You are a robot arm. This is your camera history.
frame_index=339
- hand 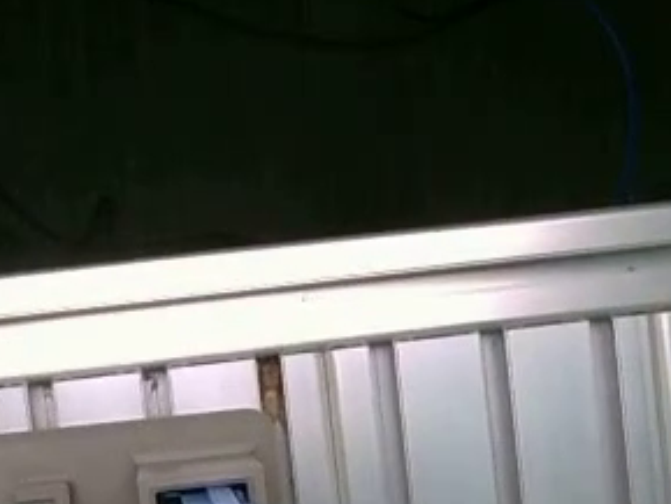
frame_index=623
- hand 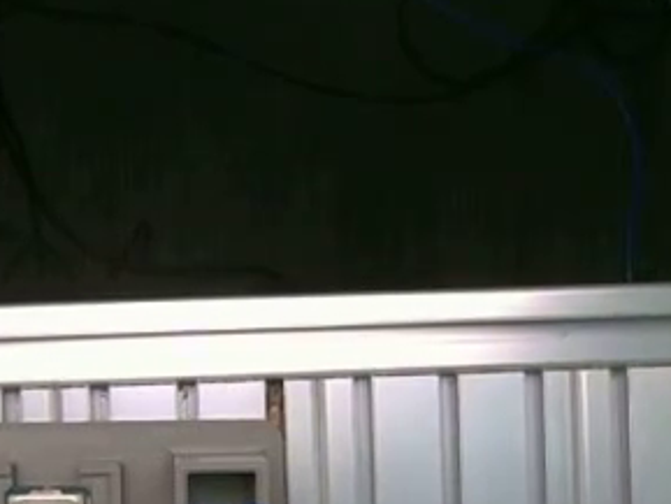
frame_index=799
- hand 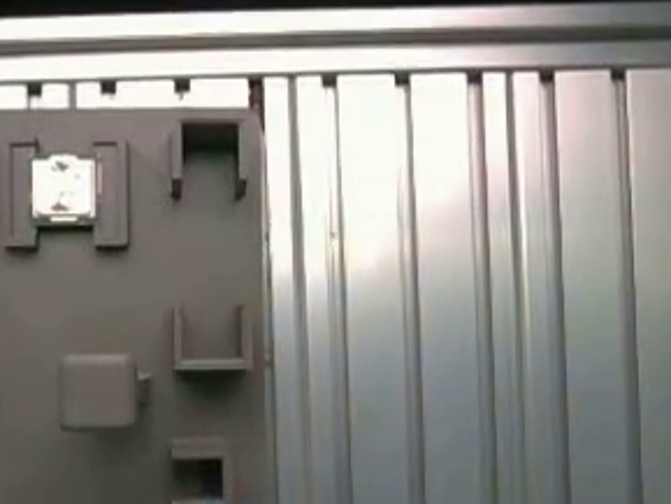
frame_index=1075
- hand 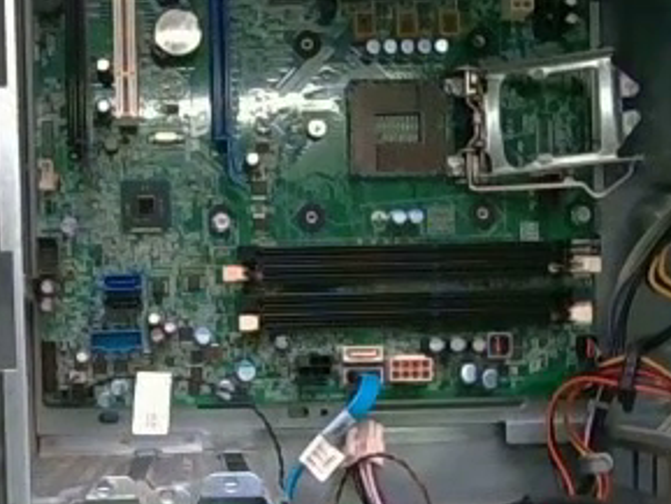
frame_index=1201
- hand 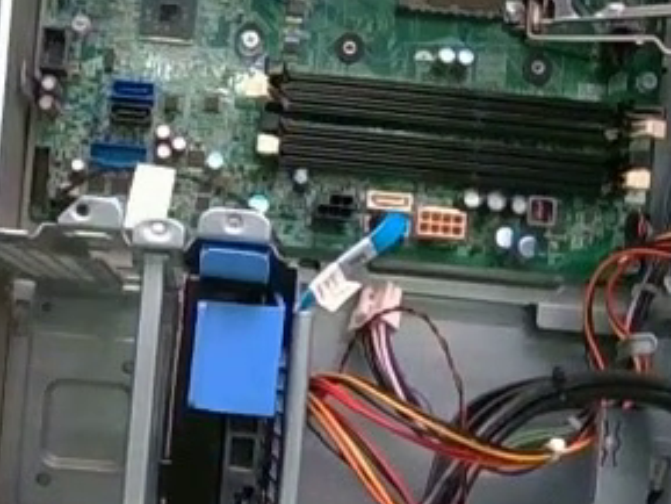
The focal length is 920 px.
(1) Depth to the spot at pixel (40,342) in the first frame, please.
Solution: approx. 31 cm
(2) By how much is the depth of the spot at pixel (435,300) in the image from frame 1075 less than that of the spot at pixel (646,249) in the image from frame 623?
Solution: 95 cm
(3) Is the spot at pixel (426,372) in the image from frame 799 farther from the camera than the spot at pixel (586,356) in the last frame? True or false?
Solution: true
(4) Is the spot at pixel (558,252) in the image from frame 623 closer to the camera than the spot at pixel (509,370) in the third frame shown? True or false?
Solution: false
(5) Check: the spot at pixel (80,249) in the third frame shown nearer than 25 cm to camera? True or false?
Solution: false
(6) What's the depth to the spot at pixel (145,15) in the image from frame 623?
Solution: approx. 128 cm
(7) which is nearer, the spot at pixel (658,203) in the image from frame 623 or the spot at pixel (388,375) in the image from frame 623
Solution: the spot at pixel (388,375) in the image from frame 623
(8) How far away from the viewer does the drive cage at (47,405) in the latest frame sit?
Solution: approx. 36 cm
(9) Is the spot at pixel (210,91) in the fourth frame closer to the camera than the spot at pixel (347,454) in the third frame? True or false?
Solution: true
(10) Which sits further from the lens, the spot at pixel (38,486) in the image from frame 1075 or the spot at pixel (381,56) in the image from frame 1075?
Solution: the spot at pixel (381,56) in the image from frame 1075
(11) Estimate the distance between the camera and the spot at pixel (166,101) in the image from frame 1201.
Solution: approx. 36 cm
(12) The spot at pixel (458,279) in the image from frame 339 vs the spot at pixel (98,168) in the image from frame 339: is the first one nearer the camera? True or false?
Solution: true
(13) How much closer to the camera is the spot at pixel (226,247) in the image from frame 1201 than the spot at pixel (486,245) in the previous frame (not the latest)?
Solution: 19 cm
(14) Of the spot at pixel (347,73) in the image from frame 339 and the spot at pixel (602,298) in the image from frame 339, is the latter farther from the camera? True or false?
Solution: false
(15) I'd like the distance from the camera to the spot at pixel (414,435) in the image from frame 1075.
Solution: approx. 41 cm
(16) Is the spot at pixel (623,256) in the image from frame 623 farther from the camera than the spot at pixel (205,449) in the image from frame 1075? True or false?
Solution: true
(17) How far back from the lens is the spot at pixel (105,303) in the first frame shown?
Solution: approx. 31 cm
